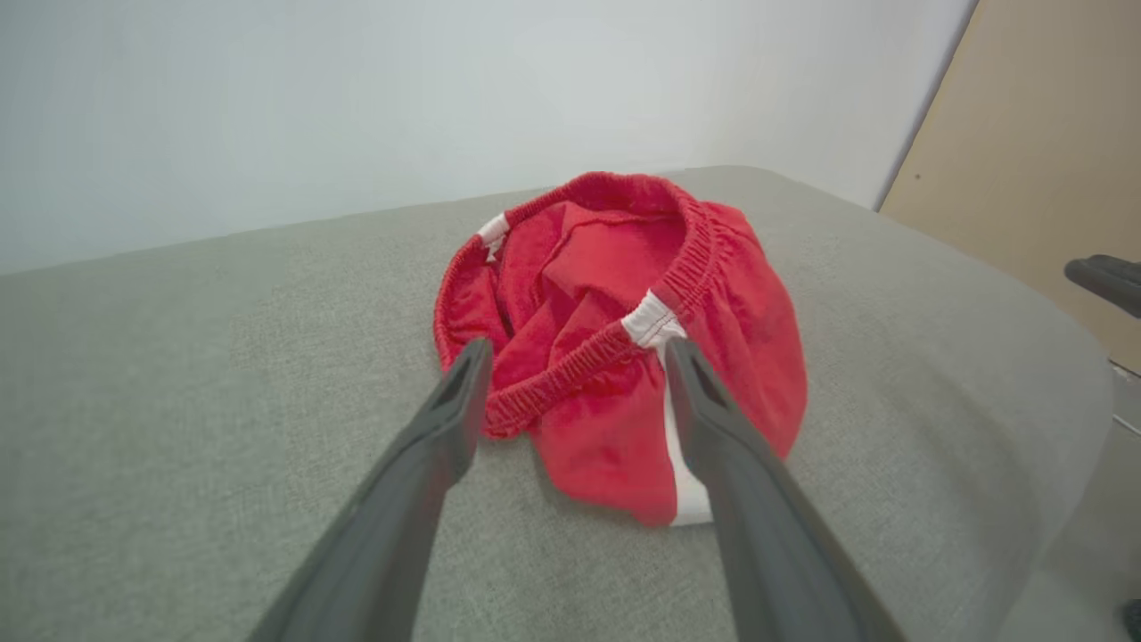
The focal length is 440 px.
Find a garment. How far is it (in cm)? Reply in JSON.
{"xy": [616, 356], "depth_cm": 17.3}
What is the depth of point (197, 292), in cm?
26.8
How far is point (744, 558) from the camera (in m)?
0.06
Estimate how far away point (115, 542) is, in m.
0.15
